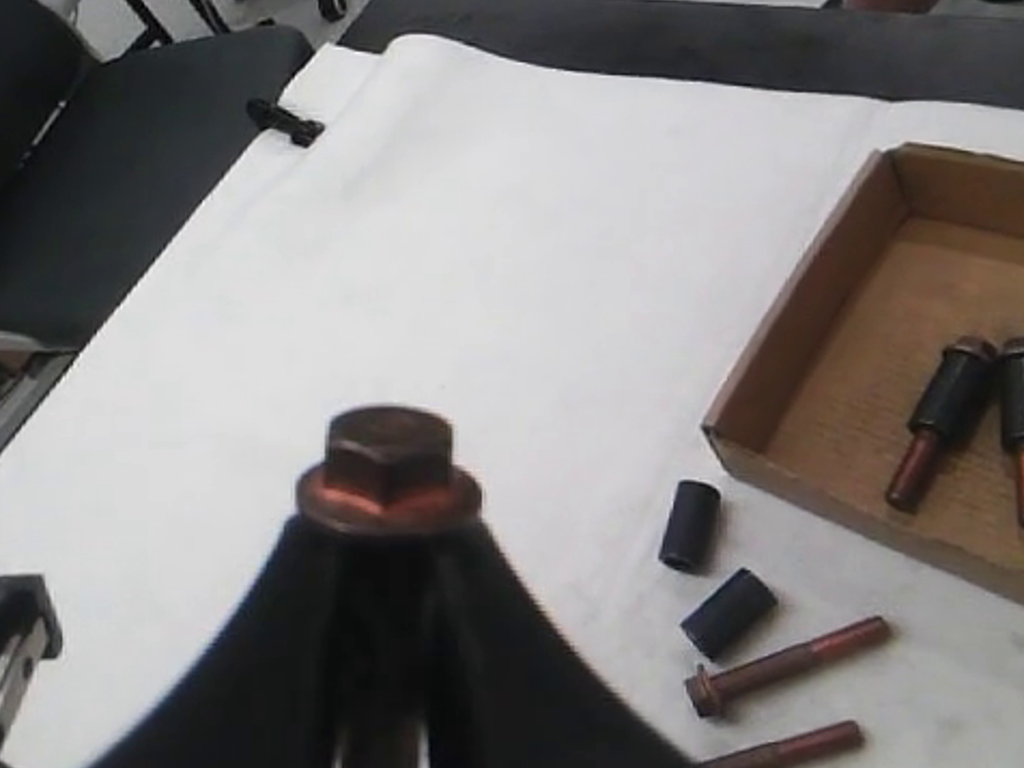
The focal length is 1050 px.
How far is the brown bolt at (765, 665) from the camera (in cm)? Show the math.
Physical size ~ 7.1 cm
Endpoints: (690, 700), (873, 617)
Size in pixels = sqrt((873 - 690)**2 + (700 - 617)**2) = 201 px
Depth = focal length * physical size / size in pixels = 1050 * 7.1 / 201 = 37.1 cm
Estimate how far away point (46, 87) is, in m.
1.564
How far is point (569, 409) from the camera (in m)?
0.496
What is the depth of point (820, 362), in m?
0.450
